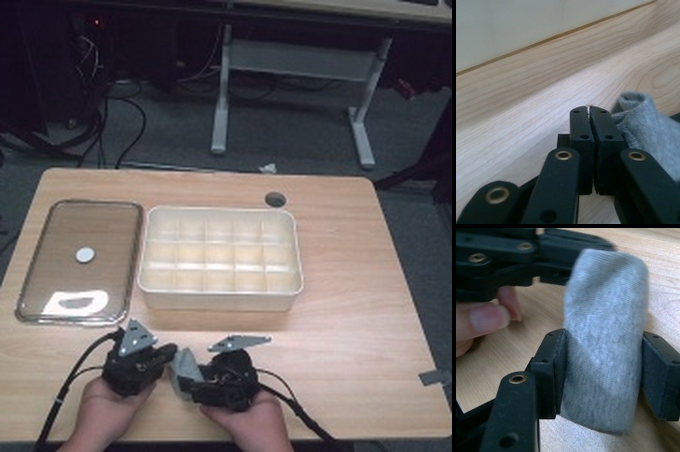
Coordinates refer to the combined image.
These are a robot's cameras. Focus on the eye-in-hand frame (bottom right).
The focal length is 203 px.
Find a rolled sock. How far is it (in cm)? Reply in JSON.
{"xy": [603, 344], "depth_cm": 8.2}
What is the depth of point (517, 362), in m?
0.144
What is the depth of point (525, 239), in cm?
10.6
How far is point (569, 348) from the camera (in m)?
0.089
